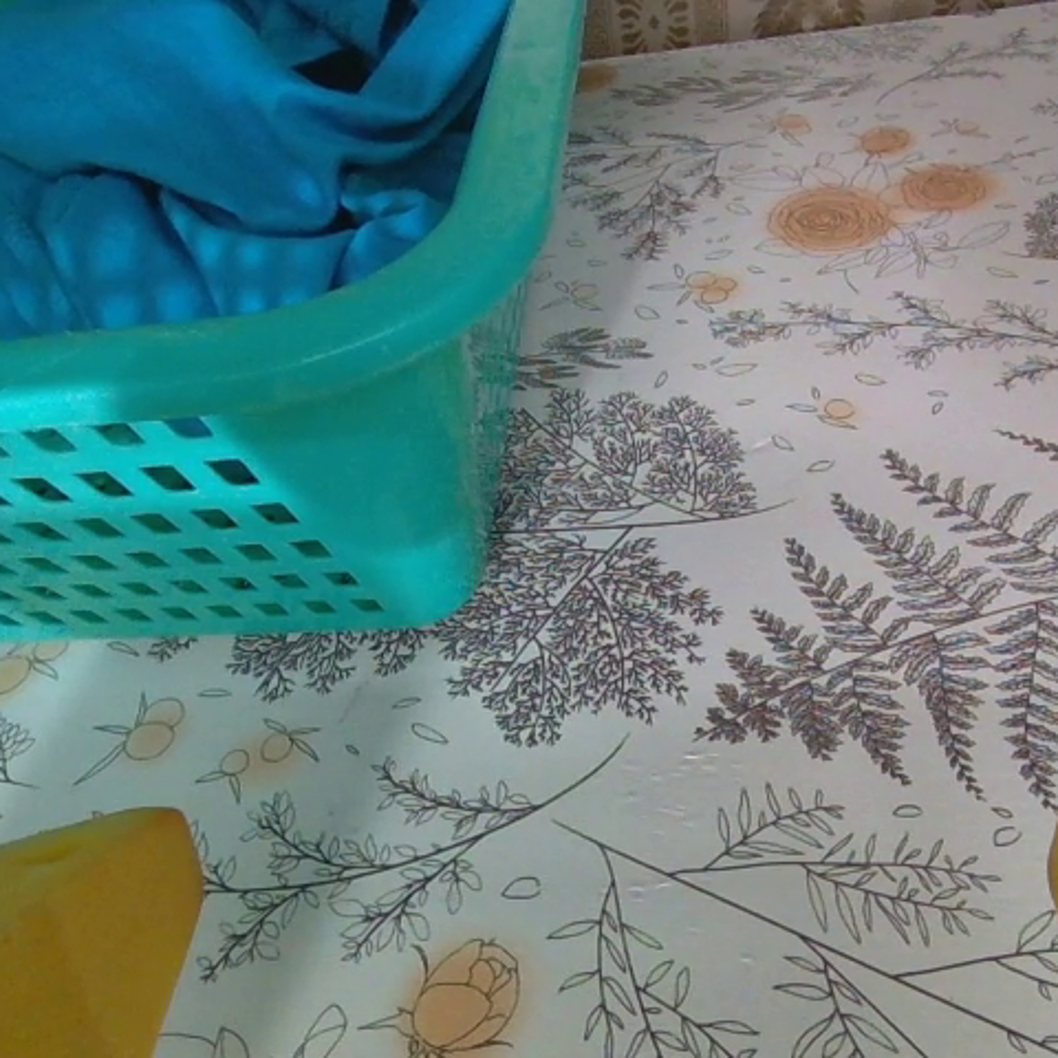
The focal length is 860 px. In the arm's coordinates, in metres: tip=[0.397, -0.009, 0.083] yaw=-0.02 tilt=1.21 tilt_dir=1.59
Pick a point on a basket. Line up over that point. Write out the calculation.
Basket: pixel (285, 468)
Going straight down, the gripper lands at: (667, 1006)
Gap right in the picture: about -0.047 m
Gap up in the picture: about 0.052 m
Picture right, in the arm's axes = (cos(yaw), sin(yaw)) = (cos(-0.02), sin(-0.02)) = (1.000, -0.020)
Picture up, in the arm's axes = (-sin(yaw), cos(yaw)) = (0.020, 1.000)
Move = gap right * picture right + gap up * picture up = -0.047 * (1.000, -0.020) + 0.052 * (0.020, 1.000) = (-0.046, 0.053) m
New position = tip + move = (0.397, -0.009) + (-0.046, 0.053) = (0.351, 0.044) m
Distance to move = sqrt((-0.046)^2 + 0.053^2) = 0.070 m
Already lined up (within 0.02 m)? 0.070 >= 0.02, so no
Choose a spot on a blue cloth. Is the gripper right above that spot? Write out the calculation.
Blue cloth: pixel (144, 159)
Going straight down, the gripper lands at: (667, 1006)
Gap right in the picture: about -0.096 m
Gap up in the picture: about 0.141 m
Picture right, in the arm's axes = (cos(yaw), sin(yaw)) = (cos(-0.02), sin(-0.02)) = (1.000, -0.020)
Picture up, in the arm's axes = (-sin(yaw), cos(yaw)) = (0.020, 1.000)
Move = gap right * picture right + gap up * picture up = -0.096 * (1.000, -0.020) + 0.141 * (0.020, 1.000) = (-0.093, 0.143) m
New position = tip + move = (0.397, -0.009) + (-0.093, 0.143) = (0.304, 0.134) m
Distance to move = sqrt((-0.093)^2 + 0.143^2) = 0.171 m
Lined up (within 0.02 m)? 0.171 >= 0.02, so no
